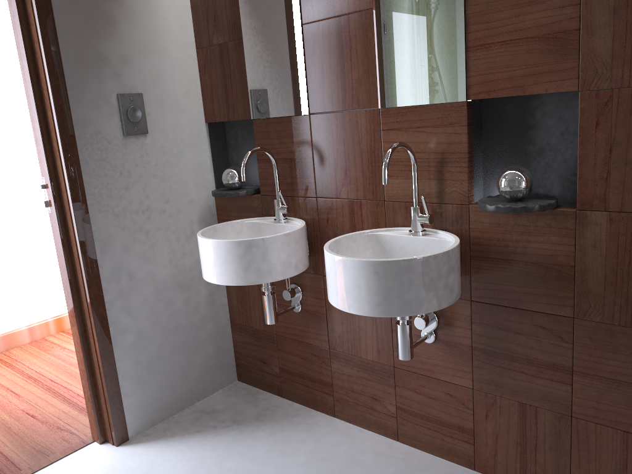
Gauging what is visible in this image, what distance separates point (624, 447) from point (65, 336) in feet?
10.5

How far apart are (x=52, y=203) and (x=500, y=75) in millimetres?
1640

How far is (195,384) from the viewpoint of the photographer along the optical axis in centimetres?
255

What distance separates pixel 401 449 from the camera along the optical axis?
209cm

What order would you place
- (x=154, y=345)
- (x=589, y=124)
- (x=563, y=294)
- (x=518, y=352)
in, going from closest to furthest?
(x=589, y=124) < (x=563, y=294) < (x=518, y=352) < (x=154, y=345)

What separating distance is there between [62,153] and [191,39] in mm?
770

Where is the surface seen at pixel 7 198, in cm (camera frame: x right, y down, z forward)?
(-188, -23, 333)

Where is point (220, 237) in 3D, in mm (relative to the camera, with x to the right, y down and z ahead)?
(-392, 1, 2234)

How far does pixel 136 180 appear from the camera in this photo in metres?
2.23

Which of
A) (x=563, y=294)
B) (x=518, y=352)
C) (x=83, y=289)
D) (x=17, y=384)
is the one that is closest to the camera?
(x=563, y=294)

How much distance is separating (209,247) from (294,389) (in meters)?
0.88

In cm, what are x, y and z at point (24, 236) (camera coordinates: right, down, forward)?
(-183, 0, 343)

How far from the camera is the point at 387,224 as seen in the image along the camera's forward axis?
6.35 feet

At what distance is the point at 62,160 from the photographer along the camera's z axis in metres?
2.01

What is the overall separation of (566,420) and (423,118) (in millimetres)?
1032

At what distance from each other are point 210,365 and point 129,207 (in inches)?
34.2

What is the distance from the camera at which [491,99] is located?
172cm

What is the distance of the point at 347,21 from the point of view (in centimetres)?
186

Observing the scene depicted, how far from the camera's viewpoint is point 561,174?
163 centimetres

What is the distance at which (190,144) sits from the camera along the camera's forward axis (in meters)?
2.42

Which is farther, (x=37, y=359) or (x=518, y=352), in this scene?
(x=37, y=359)

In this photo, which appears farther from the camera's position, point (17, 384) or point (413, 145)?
point (17, 384)
